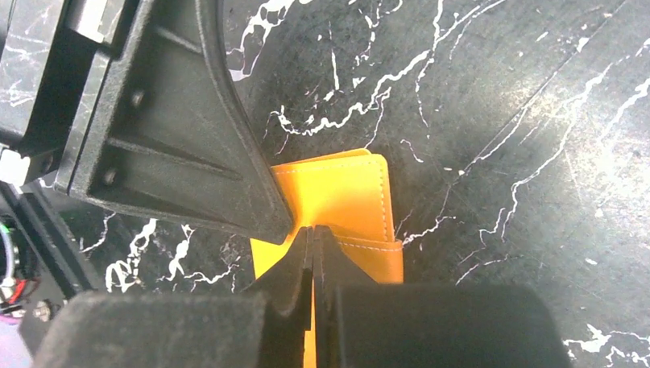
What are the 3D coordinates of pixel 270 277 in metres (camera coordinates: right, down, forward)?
(-0.014, 0.024, 0.088)

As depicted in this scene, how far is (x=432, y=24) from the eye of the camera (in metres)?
0.143

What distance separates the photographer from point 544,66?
0.127 metres

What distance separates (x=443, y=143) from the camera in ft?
0.475

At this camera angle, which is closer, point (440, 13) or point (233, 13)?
point (440, 13)

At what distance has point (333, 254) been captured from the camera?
106 millimetres

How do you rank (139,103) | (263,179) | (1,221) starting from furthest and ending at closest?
(1,221) > (263,179) > (139,103)

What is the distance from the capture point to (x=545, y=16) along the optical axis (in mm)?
125

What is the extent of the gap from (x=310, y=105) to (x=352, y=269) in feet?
0.332

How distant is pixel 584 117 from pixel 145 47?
0.485 feet

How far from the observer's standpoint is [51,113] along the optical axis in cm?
10.1

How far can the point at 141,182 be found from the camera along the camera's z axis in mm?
127

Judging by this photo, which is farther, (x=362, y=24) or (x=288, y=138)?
(x=288, y=138)

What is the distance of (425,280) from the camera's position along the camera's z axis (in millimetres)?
153

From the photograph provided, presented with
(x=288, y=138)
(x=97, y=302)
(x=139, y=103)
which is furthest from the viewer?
(x=288, y=138)

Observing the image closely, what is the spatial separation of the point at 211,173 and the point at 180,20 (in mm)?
53

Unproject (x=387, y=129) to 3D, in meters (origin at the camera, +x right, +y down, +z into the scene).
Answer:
(0.028, -0.024, 0.155)

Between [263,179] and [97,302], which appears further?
[263,179]

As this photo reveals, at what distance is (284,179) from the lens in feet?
0.535

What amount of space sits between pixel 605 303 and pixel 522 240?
3.3cm

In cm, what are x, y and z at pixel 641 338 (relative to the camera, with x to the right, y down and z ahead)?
(10.9, 5.3, 12.0)

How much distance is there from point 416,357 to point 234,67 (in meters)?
0.189

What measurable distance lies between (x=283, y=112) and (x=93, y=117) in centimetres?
9.1
